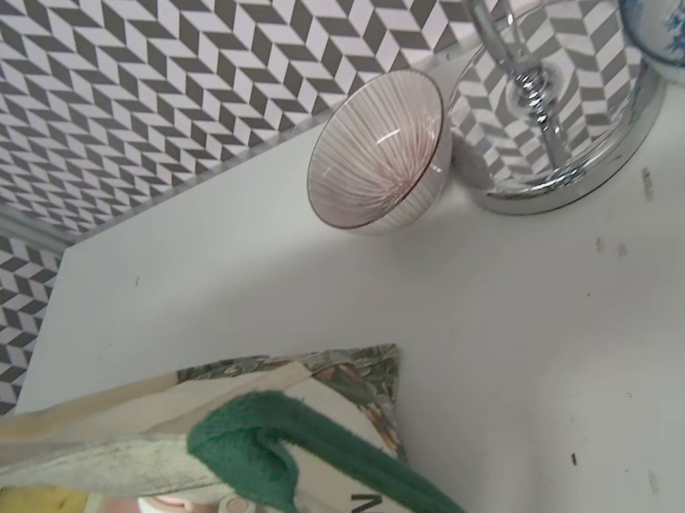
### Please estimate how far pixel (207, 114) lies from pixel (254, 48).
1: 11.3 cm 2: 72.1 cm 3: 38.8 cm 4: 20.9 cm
1

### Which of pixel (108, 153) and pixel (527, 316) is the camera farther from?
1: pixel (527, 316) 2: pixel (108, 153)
2

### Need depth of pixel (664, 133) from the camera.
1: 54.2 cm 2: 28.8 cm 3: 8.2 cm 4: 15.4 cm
2

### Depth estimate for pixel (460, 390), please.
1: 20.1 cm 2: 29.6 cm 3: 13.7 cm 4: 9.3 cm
2

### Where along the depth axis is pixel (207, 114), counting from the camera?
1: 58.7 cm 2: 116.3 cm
1

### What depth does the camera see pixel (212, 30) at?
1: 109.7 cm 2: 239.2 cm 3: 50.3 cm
3

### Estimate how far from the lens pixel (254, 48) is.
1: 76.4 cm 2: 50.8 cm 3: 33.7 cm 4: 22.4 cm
2

